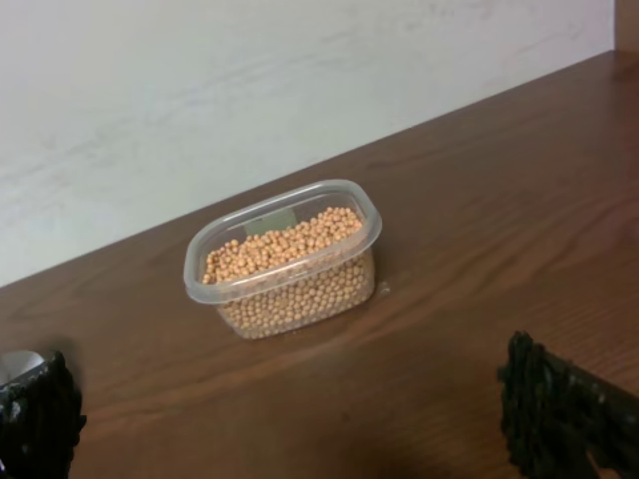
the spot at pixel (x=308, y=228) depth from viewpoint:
38.7 cm
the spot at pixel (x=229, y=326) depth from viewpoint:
38.3 cm
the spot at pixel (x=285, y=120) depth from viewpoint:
58.7 cm
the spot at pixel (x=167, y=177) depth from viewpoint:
58.1 cm
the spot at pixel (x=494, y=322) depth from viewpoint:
30.8 cm
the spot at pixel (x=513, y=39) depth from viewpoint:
61.7 cm
